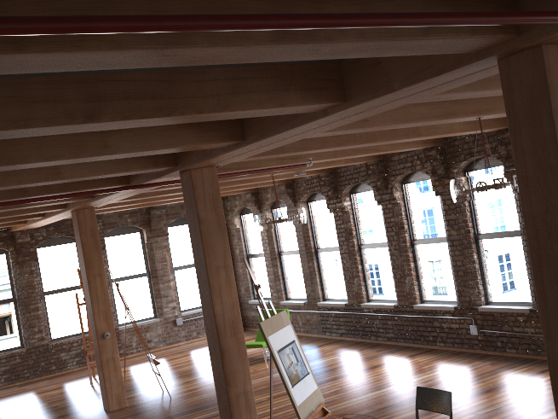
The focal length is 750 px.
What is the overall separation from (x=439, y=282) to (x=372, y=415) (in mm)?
3702

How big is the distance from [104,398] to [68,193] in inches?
167

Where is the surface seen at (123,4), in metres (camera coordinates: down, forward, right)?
(-0.72, 2.67, -0.55)

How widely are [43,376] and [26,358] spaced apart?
0.50 m

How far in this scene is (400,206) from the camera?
12410 millimetres

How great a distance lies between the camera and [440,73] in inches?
164

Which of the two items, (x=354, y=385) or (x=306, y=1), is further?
(x=354, y=385)

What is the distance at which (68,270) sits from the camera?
637 inches

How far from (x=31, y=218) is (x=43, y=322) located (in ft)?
12.8

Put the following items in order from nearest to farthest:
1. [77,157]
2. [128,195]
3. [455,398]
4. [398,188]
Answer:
[77,157], [455,398], [128,195], [398,188]

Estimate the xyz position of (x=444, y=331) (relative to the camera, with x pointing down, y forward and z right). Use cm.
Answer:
(191, 1179, 258)

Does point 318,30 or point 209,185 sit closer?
point 318,30

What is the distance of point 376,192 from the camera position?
41.7 feet

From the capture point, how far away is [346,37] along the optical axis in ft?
10.3

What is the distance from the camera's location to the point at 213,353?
7664 millimetres

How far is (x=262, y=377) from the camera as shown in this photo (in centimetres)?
1198

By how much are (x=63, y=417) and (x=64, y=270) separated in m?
5.18

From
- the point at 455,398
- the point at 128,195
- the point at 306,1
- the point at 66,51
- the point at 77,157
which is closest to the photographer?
the point at 66,51

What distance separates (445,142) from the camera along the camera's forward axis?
36.5ft

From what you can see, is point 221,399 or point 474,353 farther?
point 474,353

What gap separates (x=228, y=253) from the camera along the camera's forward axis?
301 inches

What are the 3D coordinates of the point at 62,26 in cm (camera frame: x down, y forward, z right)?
(-47, 194, -55)

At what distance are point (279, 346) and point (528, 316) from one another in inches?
191
